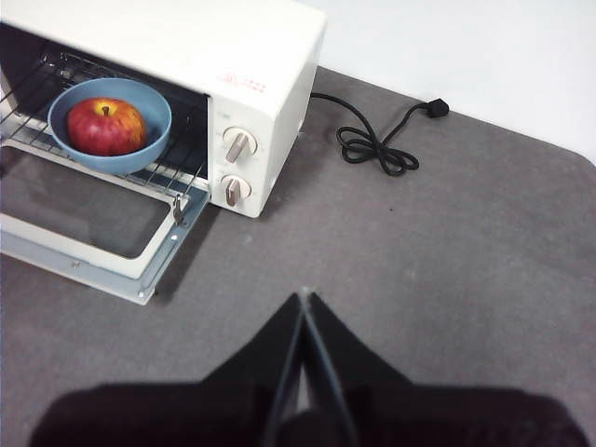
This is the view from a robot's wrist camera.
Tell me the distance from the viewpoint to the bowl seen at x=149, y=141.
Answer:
About 47.6 centimeters.
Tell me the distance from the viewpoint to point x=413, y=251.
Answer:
About 58.9 centimeters.
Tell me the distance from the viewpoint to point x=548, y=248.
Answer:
About 64.2 centimeters.
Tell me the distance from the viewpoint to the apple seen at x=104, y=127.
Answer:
About 41.7 centimeters.
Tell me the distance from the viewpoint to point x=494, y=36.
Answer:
About 67.2 centimeters.
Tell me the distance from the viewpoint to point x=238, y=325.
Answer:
About 48.1 centimeters.
